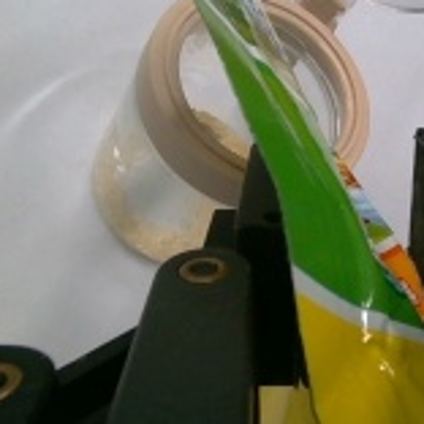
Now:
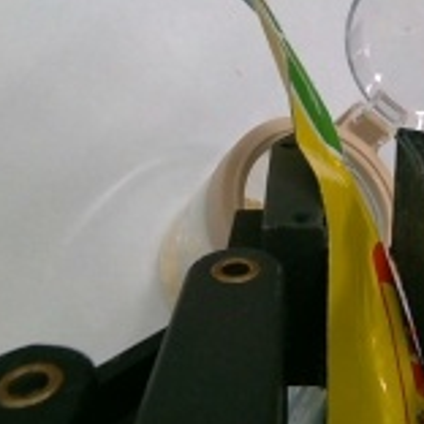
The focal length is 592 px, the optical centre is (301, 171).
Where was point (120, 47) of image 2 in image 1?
out of view
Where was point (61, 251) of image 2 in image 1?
out of view
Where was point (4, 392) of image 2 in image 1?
on the gripper
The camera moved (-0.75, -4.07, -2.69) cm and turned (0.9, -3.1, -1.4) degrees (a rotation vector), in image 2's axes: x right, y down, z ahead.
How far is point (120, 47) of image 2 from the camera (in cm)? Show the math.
In image 1: out of view, so can't triangulate
Depth: about 32.1 cm
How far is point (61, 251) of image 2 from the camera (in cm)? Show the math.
In image 1: out of view, so can't triangulate
Depth: about 26.8 cm
